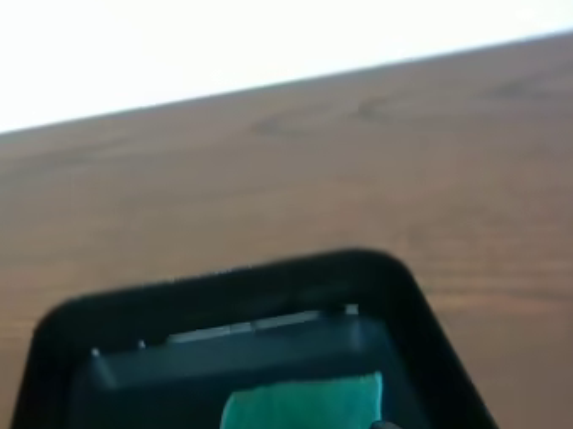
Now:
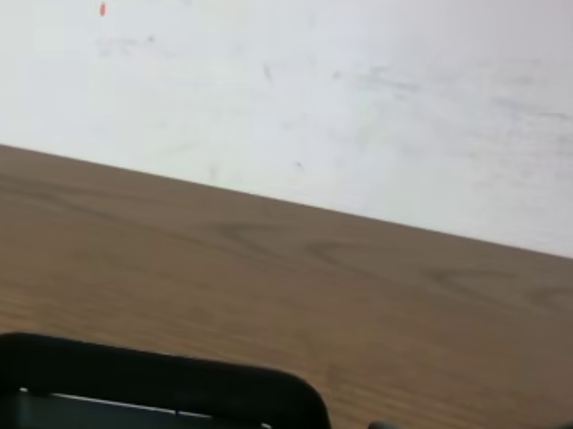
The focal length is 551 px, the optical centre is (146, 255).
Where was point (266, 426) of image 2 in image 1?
[351, 310]
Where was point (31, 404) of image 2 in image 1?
[109, 364]
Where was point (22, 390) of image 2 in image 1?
[95, 354]
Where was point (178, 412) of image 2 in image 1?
[255, 326]
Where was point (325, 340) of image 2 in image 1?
[396, 202]
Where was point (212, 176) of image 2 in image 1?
[230, 80]
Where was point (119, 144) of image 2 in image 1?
[126, 84]
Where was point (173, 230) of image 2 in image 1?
[205, 148]
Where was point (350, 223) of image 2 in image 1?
[393, 72]
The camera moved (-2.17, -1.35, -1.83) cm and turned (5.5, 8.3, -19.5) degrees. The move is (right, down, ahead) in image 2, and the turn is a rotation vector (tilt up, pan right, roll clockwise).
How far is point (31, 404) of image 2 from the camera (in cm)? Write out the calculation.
In image 1: (109, 364)
Lens distortion: small
Corrected for the turn = (109, 364) rotated by (-5.5, -8.3, 19.5) degrees = (-18, 389)
Disparity in x = -18 − 31 = -49 px
Pixels from centre = -18 − 146 = -164 px
Depth = (focal length × move right − pixels from centre × move ahead) / disparity = (551 × (-2.17) − (-164) × (-1.83)) / (-49) = (-1195.67 − 300.12) / (-49) = -1495.79 / (-49) = 30.5 cm
